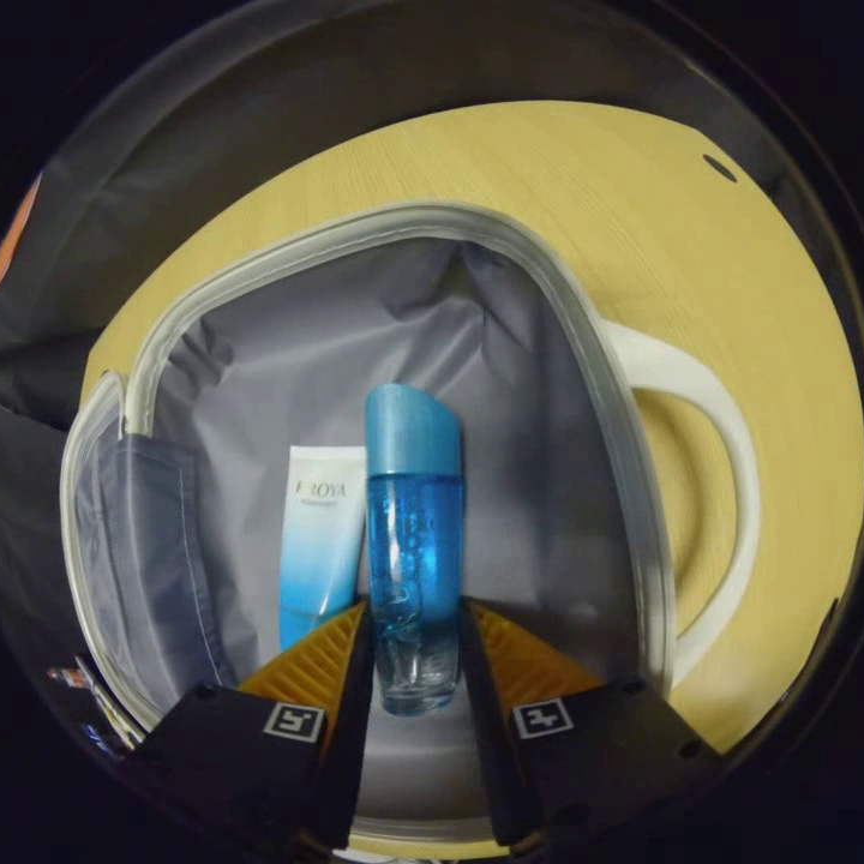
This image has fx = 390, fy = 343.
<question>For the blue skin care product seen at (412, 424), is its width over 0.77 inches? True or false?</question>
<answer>true</answer>
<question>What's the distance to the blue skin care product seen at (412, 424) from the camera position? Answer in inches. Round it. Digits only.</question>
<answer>7</answer>
